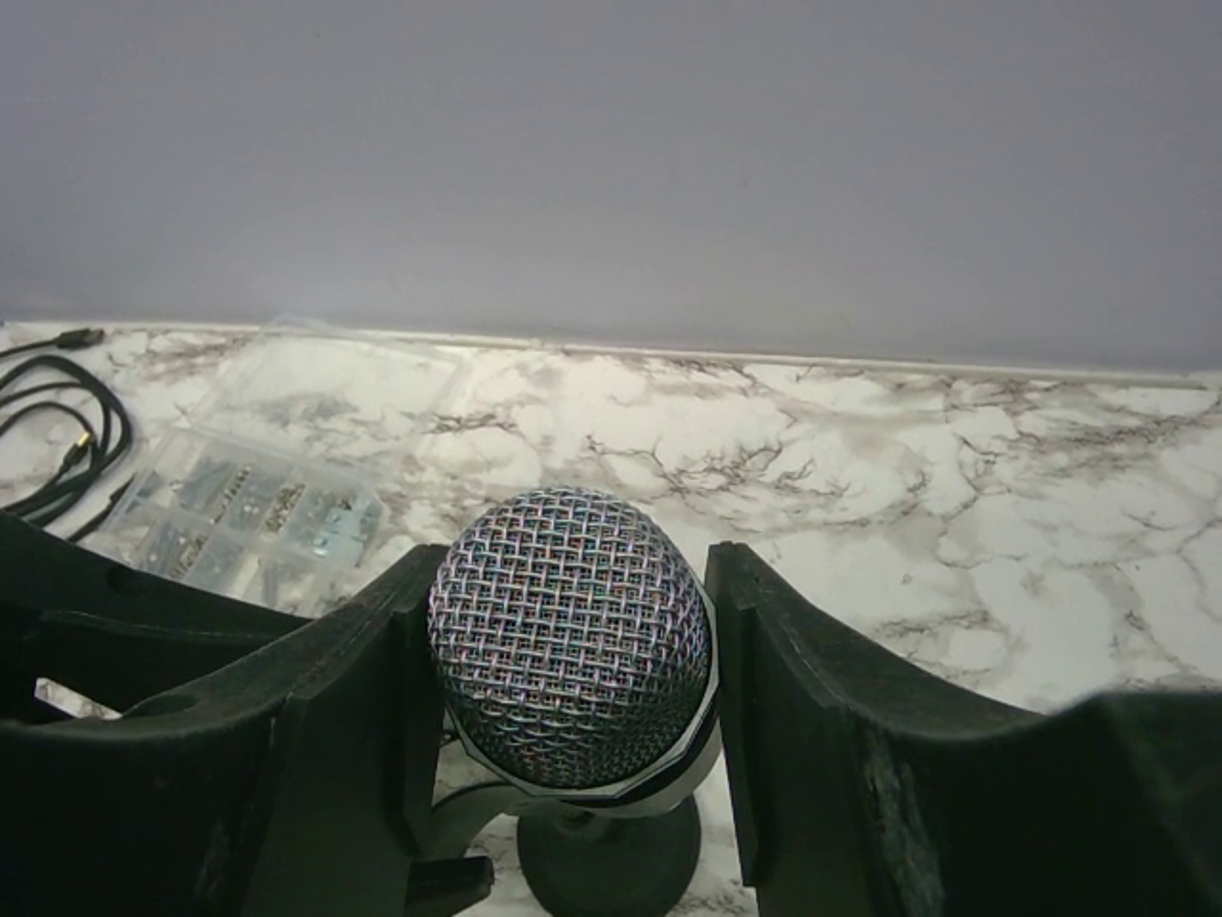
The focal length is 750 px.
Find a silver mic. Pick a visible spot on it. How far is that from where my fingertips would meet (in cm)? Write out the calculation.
Where the fingertips would meet: pixel (585, 562), depth ≈ 14.9 cm
Silver mic: pixel (569, 619), depth ≈ 10.9 cm
Forward = object depth − fingertip depth = 10.9 − 14.9 = -4.0 cm
Right of the fingertips ≈ -0.1 cm
Down from the fingertips ≈ 0.3 cm
Distance = √(forward² + right² + down²) = √((-4.0)² + (-0.1)² + 0.3²) = 4.0 cm
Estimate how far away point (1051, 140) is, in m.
0.40
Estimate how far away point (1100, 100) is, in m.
0.38
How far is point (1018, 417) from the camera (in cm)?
54.1
